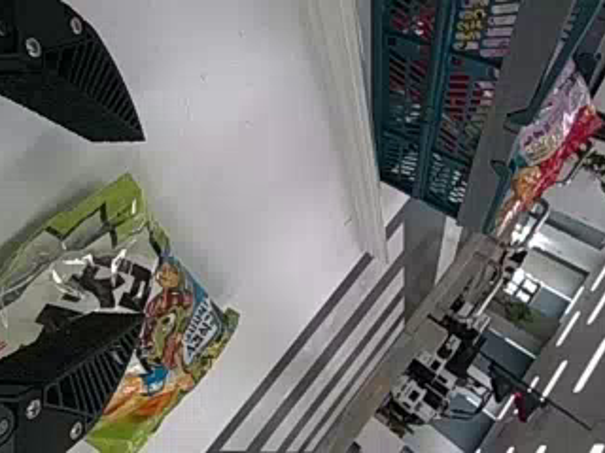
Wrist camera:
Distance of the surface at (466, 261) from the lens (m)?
Close to 6.728 m.
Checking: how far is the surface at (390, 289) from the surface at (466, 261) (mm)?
Best guess: 2961 mm.
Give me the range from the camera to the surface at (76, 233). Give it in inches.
Estimated at 8.6 in.
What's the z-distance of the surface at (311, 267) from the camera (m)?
Somewhere near 0.550 m.
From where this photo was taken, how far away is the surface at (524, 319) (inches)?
Somewhere near 543.1 in.
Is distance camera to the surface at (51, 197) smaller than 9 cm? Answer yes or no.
no
